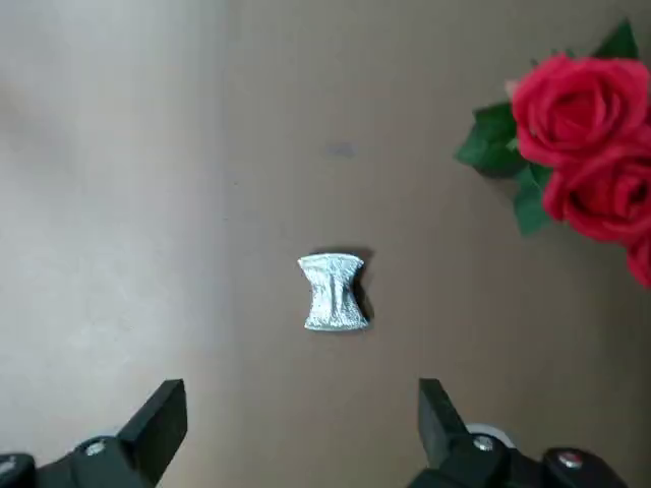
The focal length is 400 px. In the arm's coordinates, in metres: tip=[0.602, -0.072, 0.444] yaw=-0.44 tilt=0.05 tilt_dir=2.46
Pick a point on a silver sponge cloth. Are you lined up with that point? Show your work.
Silver sponge cloth: at (333, 291)
Where the gripper would land: (336, 254)
Error right in the picture: about -0.006 m
Error up in the picture: about -0.056 m
Picture right, in the arm's axes = (cos(yaw), sin(yaw)) = (cos(-0.44), sin(-0.44)) = (0.905, -0.426)
Picture up, in the arm's axes = (-sin(yaw), cos(yaw)) = (0.426, 0.905)
Move = error right * picture right + error up * picture up = -0.006 * (0.905, -0.426) + (-0.056) * (0.426, 0.905) = (-0.029, -0.048) m
Target = tip + move = (0.602, -0.072) + (-0.029, -0.048) = (0.573, -0.120) m
Distance to move = sqrt((-0.029)^2 + (-0.048)^2) = 0.056 m
Lined up (within 0.02 m)? 0.056 >= 0.02, so no
